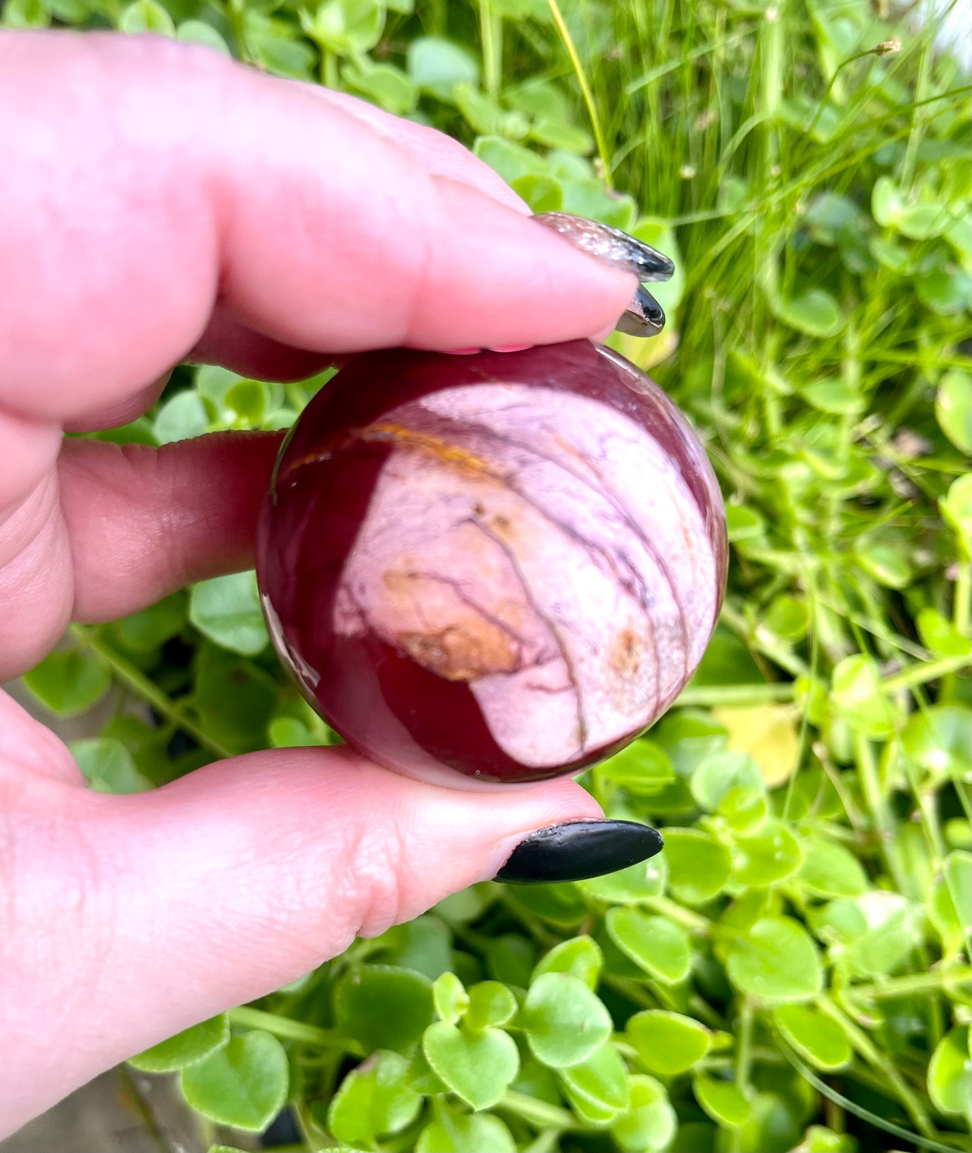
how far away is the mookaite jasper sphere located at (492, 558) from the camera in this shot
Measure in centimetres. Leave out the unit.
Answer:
15.3
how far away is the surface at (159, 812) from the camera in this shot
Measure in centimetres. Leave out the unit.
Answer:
16.5
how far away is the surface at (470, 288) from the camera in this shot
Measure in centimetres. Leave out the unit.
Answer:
16.4
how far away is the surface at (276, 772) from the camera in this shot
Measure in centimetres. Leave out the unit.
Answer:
17.3
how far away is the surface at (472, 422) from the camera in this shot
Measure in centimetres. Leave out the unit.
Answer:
15.8
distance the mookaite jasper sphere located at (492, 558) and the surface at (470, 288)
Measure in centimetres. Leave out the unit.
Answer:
3.4
